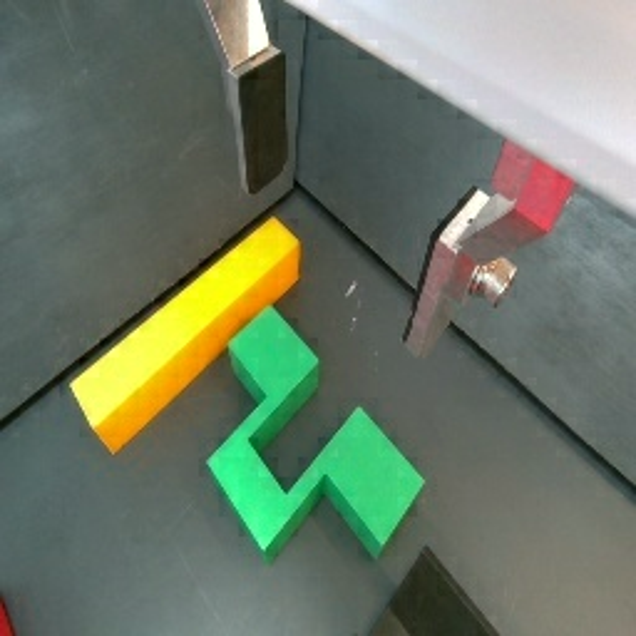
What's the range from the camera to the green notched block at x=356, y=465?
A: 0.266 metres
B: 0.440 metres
A: 0.266 metres
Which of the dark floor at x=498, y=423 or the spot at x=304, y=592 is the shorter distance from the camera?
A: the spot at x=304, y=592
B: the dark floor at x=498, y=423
A: the spot at x=304, y=592
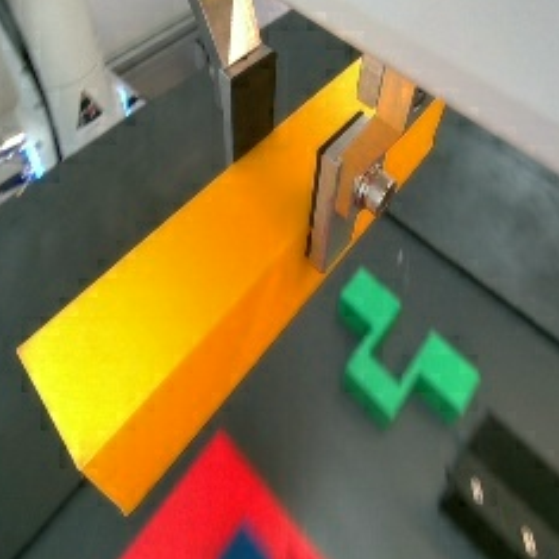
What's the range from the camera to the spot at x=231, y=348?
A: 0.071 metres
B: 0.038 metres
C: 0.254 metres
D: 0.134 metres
D: 0.134 metres
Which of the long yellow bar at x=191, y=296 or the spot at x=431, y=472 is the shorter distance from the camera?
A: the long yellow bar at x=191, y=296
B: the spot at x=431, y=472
A: the long yellow bar at x=191, y=296
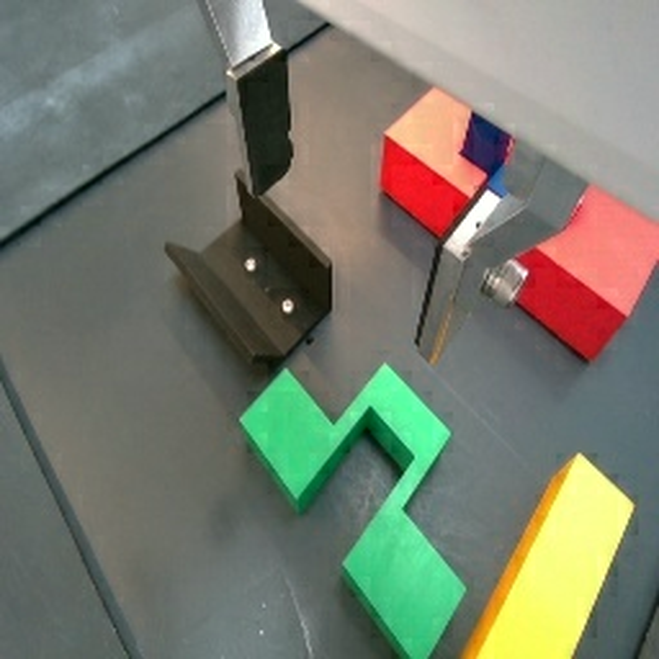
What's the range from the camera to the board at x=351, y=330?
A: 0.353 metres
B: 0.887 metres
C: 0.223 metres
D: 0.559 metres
A: 0.353 metres
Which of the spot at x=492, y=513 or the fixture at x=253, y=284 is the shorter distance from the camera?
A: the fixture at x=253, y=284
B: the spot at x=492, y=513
B: the spot at x=492, y=513
